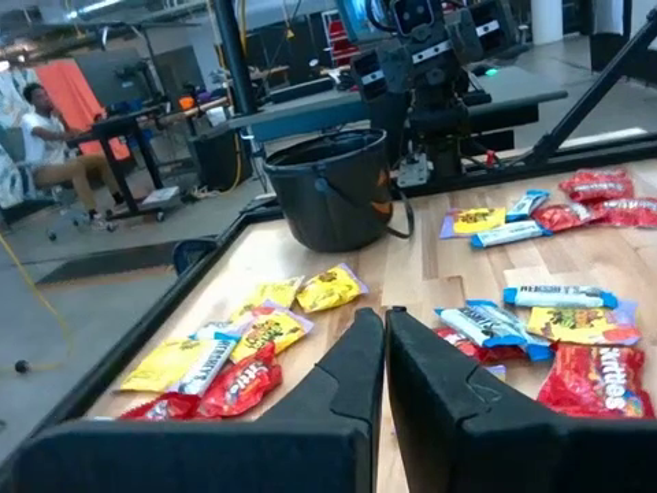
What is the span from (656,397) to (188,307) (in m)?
0.49

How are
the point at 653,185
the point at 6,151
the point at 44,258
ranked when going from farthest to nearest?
the point at 6,151 > the point at 44,258 > the point at 653,185

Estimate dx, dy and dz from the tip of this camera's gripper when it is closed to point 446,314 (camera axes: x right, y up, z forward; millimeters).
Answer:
(95, -42, 293)

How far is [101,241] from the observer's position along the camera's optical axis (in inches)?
156.86

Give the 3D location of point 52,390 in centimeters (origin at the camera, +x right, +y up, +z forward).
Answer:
(-126.6, -66.3, 205.4)

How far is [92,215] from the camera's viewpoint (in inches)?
176.45

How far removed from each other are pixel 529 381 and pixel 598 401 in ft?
0.17

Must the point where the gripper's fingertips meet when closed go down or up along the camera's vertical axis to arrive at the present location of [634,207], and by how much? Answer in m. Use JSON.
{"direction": "up", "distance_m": 0.066}

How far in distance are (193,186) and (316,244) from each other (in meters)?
4.37

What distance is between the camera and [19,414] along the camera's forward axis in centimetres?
194.9

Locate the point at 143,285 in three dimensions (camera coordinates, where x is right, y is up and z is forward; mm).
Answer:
(-1209, -255, 2925)

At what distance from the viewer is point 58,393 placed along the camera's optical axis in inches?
79.41

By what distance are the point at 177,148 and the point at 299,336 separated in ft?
17.12

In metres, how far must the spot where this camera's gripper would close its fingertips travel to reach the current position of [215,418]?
0.30

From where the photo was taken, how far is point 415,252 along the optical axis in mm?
559

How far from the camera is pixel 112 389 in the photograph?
44.4 cm

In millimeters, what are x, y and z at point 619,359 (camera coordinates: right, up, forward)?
(208, -81, 307)

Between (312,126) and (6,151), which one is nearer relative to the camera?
(312,126)

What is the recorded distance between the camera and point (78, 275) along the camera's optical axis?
3369mm

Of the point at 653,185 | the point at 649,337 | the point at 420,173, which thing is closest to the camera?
the point at 649,337

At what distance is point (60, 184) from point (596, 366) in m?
5.12

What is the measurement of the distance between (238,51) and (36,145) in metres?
4.03

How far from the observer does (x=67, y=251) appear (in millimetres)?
3964

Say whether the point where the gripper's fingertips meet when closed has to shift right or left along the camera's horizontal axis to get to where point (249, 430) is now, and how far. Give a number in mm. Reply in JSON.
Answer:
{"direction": "left", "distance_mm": 20}

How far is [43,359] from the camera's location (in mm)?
2351

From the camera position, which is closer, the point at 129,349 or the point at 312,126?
the point at 129,349
